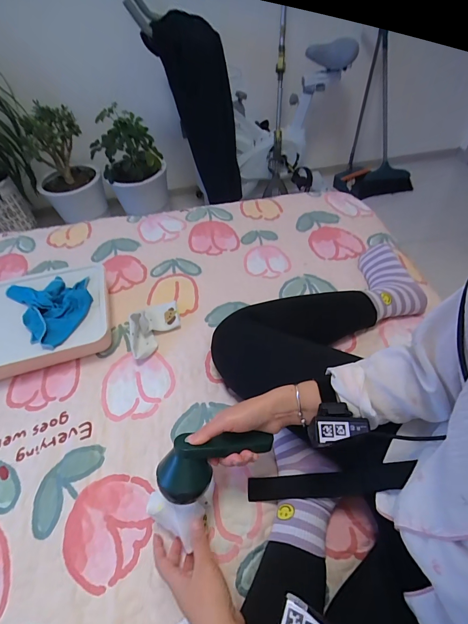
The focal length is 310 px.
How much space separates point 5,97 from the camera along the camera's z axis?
1290mm

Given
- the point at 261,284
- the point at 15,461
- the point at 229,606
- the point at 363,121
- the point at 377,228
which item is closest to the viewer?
the point at 229,606

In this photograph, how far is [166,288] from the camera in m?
0.76

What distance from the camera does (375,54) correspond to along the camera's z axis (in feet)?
6.09

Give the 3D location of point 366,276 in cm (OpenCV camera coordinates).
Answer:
(32.2, -8.6, 74.9)

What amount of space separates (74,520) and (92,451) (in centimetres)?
10.0

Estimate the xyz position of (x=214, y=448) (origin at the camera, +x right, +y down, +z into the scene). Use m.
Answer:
(-0.025, 0.176, 0.400)

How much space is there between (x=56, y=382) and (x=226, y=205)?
2.235 feet

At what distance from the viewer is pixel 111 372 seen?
62.9 centimetres

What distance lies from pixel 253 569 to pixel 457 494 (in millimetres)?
319

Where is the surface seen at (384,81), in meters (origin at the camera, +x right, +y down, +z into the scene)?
(0.998, -1.528, 2.043)

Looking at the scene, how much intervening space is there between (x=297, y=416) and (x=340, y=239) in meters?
0.61

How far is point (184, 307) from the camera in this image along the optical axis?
2.363 ft

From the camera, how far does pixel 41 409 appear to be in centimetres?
59.0

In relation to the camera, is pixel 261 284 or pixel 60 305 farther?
pixel 261 284

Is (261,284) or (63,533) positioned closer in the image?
(63,533)

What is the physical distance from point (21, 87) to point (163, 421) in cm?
148.4

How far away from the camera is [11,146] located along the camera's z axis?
1281 millimetres

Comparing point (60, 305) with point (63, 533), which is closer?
point (63, 533)

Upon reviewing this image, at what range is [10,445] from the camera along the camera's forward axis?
0.56 meters

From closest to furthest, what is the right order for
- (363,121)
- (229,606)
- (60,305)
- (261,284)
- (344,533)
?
(229,606) < (344,533) < (60,305) < (261,284) < (363,121)

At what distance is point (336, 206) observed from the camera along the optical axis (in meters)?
0.94

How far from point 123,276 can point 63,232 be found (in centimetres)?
27.7
